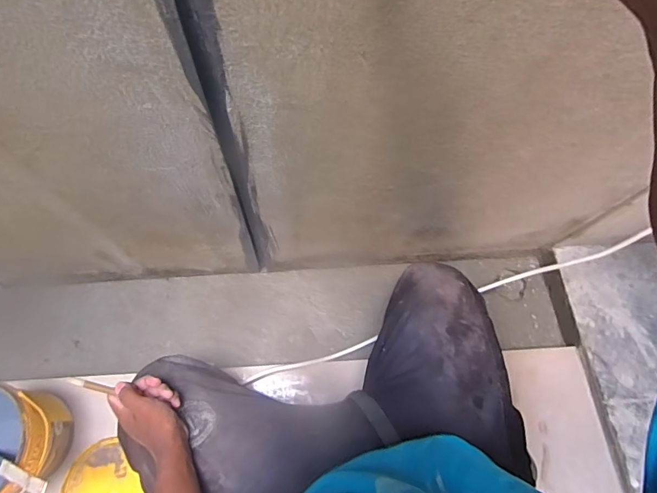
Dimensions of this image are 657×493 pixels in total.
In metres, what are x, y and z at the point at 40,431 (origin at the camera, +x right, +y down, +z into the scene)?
(-0.462, 0.295, 0.648)

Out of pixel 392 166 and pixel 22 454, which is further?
pixel 22 454

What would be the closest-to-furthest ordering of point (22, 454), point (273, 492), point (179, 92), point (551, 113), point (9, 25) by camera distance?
point (9, 25) < point (179, 92) < point (551, 113) < point (273, 492) < point (22, 454)

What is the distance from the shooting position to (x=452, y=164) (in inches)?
22.76

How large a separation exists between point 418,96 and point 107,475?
32.69 inches

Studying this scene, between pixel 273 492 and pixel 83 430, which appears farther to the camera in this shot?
pixel 83 430

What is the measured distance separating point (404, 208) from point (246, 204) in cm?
25.3

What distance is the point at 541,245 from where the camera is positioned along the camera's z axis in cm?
93.0

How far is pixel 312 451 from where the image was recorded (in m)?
0.567

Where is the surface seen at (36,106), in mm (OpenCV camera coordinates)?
(-286, -138, 378)

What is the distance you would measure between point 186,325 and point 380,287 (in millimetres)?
435

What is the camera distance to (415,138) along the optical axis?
51.3 cm

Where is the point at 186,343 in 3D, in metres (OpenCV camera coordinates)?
(-0.309, 0.208, 0.899)

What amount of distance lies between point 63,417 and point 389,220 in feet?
2.359

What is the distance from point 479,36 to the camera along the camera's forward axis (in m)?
0.370

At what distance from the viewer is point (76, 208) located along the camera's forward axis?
58.2 centimetres

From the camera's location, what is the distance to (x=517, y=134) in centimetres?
52.6

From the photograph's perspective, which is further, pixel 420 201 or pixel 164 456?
pixel 420 201

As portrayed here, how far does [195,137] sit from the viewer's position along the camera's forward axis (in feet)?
1.500

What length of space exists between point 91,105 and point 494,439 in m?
0.622

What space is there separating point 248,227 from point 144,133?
29.4 cm

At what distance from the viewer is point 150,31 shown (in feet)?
1.043

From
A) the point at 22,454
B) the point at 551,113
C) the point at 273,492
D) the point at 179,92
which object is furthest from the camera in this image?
the point at 22,454
